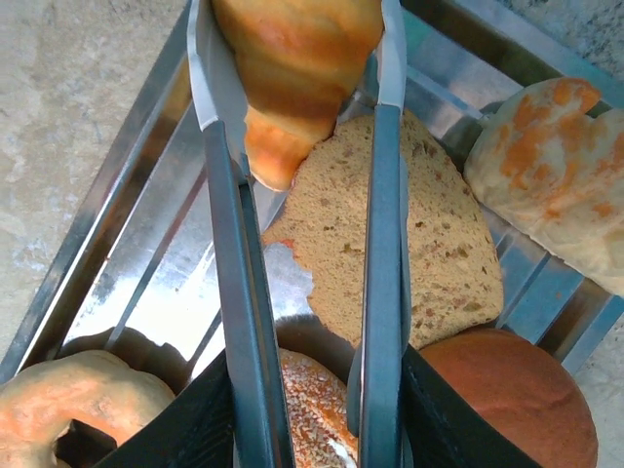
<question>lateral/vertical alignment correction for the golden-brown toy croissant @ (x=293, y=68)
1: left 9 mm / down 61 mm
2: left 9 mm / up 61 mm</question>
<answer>2</answer>
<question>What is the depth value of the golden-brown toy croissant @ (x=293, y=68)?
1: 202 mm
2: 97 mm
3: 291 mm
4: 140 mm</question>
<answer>4</answer>
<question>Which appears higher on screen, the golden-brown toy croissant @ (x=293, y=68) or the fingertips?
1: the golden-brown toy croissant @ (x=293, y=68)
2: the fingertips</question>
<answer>1</answer>
